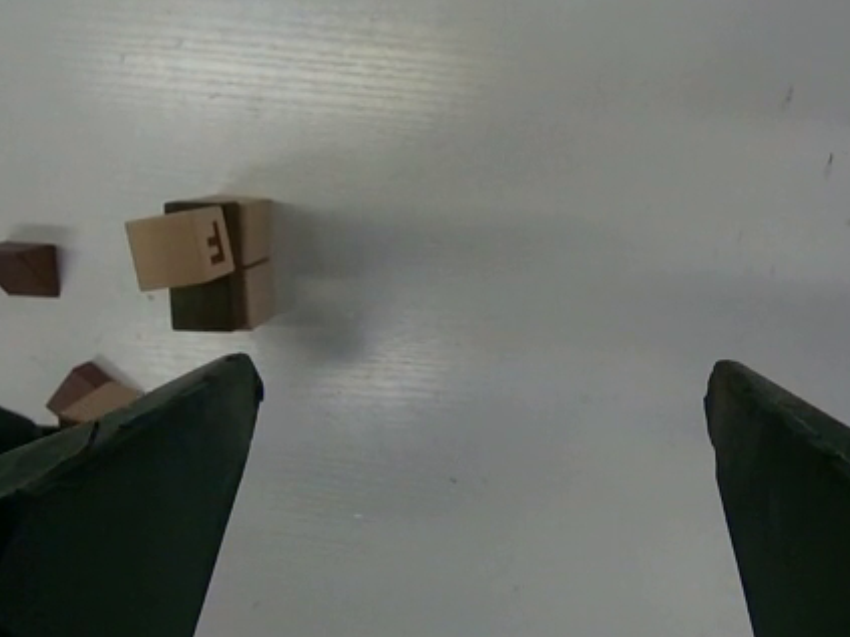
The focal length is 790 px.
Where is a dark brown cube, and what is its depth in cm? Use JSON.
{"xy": [23, 268], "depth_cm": 39.3}
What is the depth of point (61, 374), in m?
0.42
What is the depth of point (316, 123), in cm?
38.5
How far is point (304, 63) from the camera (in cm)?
38.0
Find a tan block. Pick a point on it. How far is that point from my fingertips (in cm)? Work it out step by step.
Where the fingertips would meet: pixel (477, 377), depth ≈ 14.9 cm
Tan block: pixel (179, 248), depth ≈ 32.3 cm
Forward = object depth - fingertip depth = 32.3 - 14.9 = 17.4 cm
Right of the fingertips ≈ -12.9 cm
Down from the fingertips ≈ -3.1 cm
Straight-line distance = √(forward² + right² + down²) = √(17.4² + (-12.9)² + (-3.1)²) = 21.9 cm
